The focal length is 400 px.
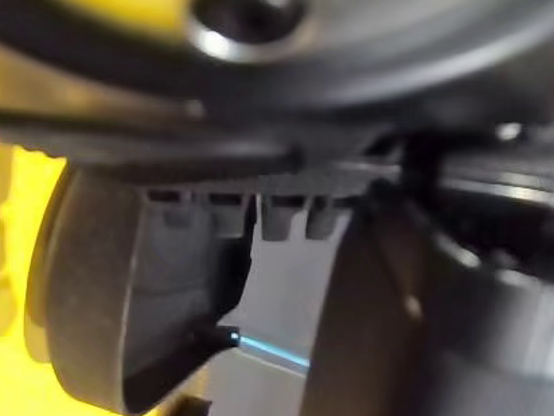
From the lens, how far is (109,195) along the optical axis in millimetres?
136

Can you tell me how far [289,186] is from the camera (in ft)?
0.27

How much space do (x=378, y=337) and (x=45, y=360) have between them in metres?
0.17

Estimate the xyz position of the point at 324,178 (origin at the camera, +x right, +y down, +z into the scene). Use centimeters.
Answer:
(0.9, -0.5, 7.4)

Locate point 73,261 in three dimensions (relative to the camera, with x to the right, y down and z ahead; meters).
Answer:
(-0.073, 0.019, 0.138)

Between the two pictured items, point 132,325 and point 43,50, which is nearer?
point 43,50

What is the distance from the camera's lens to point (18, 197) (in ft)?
0.44

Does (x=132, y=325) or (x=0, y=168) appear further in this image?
(x=132, y=325)

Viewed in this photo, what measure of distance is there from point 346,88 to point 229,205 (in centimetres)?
6.5

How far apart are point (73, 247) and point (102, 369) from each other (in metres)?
0.05

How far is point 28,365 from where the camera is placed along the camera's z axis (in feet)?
0.52

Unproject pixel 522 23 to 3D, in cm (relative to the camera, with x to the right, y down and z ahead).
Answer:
(2.6, -1.9, 4.6)

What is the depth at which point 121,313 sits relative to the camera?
0.14 m

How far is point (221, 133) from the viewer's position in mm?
53

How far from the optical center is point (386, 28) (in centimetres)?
4.7

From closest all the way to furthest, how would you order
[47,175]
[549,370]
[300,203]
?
1. [549,370]
2. [300,203]
3. [47,175]

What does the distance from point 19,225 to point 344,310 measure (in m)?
0.13

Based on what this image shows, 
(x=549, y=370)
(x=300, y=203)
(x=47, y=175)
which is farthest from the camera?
(x=47, y=175)

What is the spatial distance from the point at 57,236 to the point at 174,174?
0.305 ft

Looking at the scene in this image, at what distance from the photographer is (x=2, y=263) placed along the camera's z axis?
0.439ft

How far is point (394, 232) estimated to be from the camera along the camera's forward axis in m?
0.06
